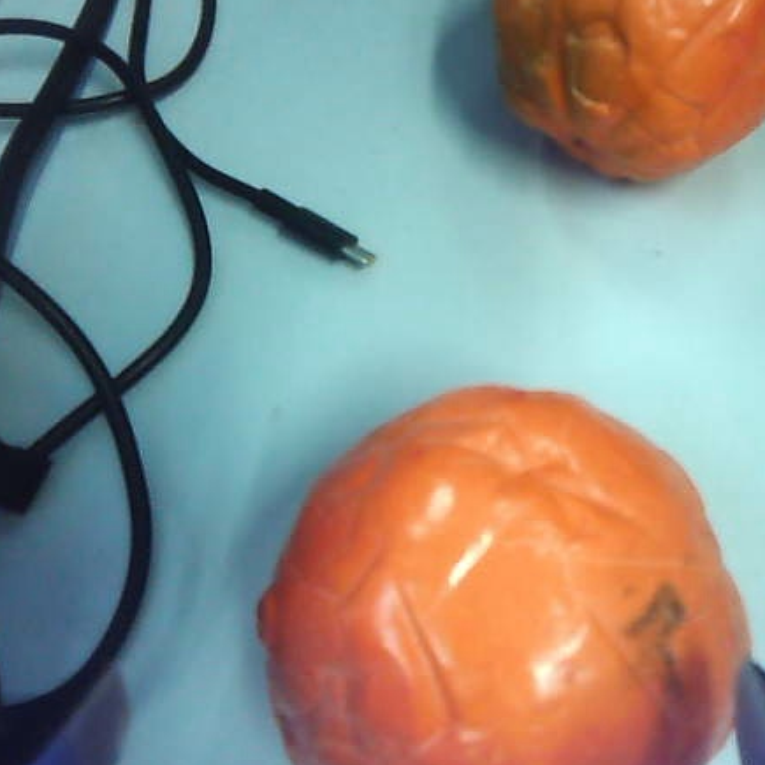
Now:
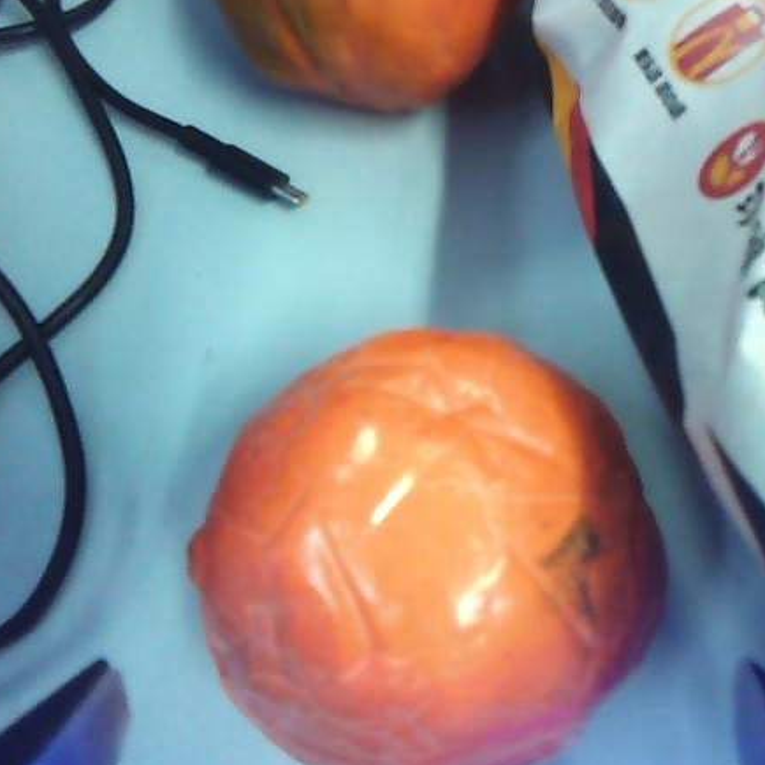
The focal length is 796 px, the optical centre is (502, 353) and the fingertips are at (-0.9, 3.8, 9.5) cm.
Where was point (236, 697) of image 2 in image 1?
out of view
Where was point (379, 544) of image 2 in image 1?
[456, 608]
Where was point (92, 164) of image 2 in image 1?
[172, 226]
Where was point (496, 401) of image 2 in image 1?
[574, 460]
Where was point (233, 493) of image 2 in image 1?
[304, 550]
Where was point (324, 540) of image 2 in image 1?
[399, 602]
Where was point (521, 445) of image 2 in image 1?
[601, 506]
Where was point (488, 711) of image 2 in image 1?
out of view
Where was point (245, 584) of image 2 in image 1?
[316, 646]
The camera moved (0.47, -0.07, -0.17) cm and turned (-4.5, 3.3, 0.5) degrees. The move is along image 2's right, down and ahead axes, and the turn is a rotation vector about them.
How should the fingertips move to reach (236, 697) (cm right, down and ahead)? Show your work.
Same point in image 1: out of view, so can't triangulate
Depth ≈ 12.5 cm
Right of the camera = (x - centre x) · depth / focal length = (236 - 502) · 12.5 / 796 = -4.2 cm
Down from the camera = (y - centre y) · depth / focal length = (697 - 353) · 12.5 / 796 = 5.4 cm
From the fingertips = (right, down, depth) - fingertips = (-4.2, 5.4, 12.5) - (-0.9, 3.8, 9.5) = (-3.3, 1.6, 3.0) cm
Between the fingers? no
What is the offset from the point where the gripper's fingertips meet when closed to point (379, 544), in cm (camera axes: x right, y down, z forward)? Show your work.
Same point in image 1: (456, 608)
Lens distortion: small
Corrected for the turn = (456, 608) rotated by (4.5, -3.3, -0.5) degrees = (413, 542)
Parallax in x = 413 - 379 = 34 px
Pixels from centre = 413 - 502 = -89 px
Depth = (focal length · move right - pixels from centre · move ahead) / parallax = (796 · 0.47 - (-89) · (-0.17)) / 34 = (374.12 - 15.13) / 34 = 358.99 / 34 = 10.6 cm
Right of the camera = (x - centre x) · depth / focal length = (379 - 502) · 10.6 / 796 = -1.6 cm
Down from the camera = (y - centre y) · depth / focal length = (544 - 353) · 10.6 / 796 = 2.5 cm
From the fingertips = (right, down, depth) - fingertips = (-1.6, 2.5, 10.6) - (-0.9, 3.8, 9.5) = (-0.7, -1.3, 1.1) cm
Between the fingers? no
